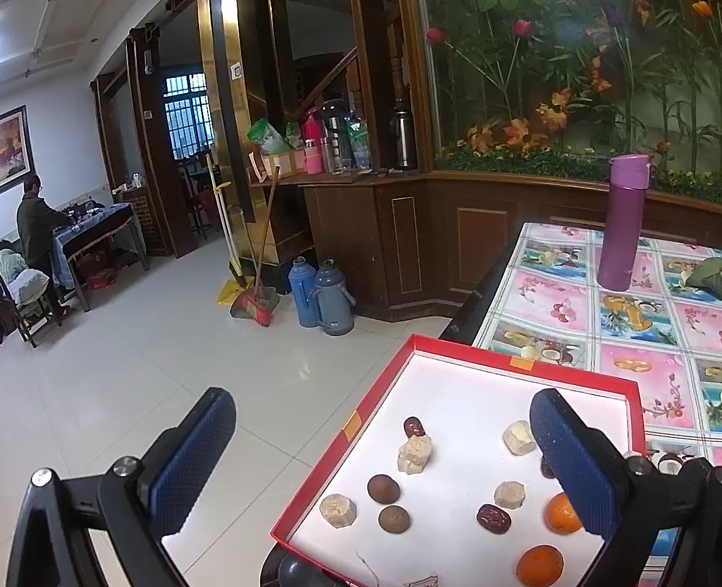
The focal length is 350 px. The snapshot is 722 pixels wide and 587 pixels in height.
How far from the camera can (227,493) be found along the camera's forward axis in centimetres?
104.1

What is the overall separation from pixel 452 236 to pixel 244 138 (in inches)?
52.50

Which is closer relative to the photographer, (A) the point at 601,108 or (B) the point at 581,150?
(A) the point at 601,108

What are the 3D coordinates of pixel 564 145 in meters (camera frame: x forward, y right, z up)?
(1.180, 0.827, 0.607)

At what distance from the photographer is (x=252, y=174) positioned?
1925 millimetres

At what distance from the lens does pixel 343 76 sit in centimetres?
174.4

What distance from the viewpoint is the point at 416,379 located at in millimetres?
366

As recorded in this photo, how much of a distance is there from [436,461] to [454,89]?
1509mm

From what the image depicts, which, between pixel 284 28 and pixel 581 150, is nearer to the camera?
pixel 581 150

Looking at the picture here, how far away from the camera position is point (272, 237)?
210.9cm

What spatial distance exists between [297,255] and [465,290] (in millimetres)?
1120

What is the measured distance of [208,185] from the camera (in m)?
3.741

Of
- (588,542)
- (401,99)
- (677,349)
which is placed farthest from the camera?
(401,99)

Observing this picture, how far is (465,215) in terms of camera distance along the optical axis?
1493 mm

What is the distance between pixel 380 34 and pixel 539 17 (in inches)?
30.22

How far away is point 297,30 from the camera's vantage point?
394.1cm

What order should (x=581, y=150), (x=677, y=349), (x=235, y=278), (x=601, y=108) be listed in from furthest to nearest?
1. (x=235, y=278)
2. (x=581, y=150)
3. (x=601, y=108)
4. (x=677, y=349)

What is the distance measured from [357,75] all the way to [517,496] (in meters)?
1.921

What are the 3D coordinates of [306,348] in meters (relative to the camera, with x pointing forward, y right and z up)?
(1.754, -0.277, -0.277)

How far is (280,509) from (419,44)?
6.114 ft

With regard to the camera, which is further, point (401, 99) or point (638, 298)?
point (401, 99)

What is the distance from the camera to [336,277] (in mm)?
1702

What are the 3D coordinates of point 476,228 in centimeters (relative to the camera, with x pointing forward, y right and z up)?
(149.3, 51.4, 28.8)
